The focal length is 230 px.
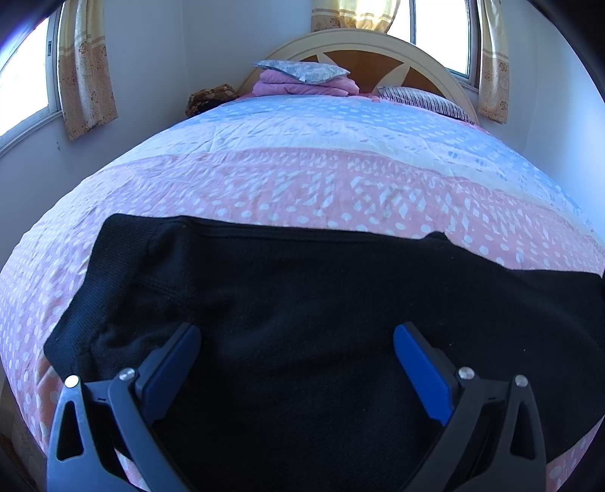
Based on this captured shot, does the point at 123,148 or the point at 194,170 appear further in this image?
the point at 123,148

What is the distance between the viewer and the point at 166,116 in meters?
1.265

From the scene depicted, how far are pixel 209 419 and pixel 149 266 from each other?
0.092 m

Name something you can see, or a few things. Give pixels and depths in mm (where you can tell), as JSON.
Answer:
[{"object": "grey pillow", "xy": [302, 75], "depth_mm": 919}, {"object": "arched headboard", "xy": [362, 40]}, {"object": "striped pillow", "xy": [422, 98], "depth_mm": 999}]

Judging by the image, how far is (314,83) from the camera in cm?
93.9

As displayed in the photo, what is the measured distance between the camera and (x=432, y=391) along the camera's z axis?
0.198 feet

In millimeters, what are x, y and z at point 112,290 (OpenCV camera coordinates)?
(-109, 19, 106)

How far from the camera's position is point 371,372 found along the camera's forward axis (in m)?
0.091

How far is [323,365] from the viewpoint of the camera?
9.3 cm

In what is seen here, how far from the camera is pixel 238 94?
1405 millimetres

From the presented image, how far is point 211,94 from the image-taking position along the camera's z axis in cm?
120.9

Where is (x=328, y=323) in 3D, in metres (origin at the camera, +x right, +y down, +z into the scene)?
(0.016, 0.031, 0.107)

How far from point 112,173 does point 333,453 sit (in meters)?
0.502

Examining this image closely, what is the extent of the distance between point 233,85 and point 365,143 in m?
1.649

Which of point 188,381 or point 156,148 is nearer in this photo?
point 188,381

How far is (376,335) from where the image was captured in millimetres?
103

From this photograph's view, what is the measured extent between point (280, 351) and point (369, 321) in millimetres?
46

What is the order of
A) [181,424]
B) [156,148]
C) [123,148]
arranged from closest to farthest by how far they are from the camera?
[181,424], [156,148], [123,148]
